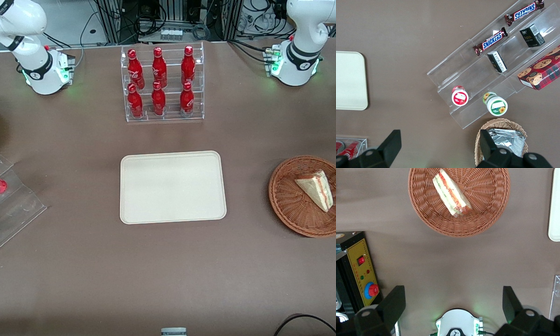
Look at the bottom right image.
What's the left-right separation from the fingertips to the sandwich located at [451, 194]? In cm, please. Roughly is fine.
3 cm to the left.
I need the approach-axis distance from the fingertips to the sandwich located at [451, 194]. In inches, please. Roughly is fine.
Approx. 12 in.
